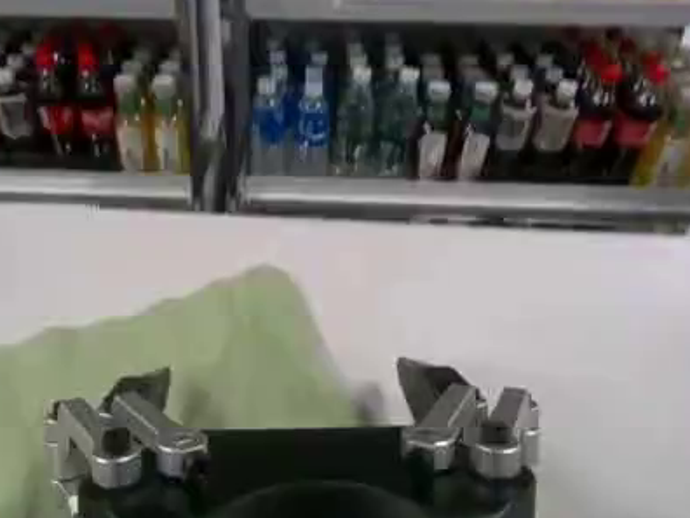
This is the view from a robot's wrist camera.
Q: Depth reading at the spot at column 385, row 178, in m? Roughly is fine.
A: 1.11 m.
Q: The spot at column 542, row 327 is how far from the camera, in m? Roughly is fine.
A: 0.27 m.
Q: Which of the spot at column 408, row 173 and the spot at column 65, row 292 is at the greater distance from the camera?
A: The spot at column 408, row 173.
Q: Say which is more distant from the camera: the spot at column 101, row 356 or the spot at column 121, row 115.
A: The spot at column 121, row 115.
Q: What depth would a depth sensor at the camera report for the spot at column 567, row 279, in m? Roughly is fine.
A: 0.29 m.
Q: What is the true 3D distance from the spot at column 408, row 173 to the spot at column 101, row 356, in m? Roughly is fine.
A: 0.94 m.
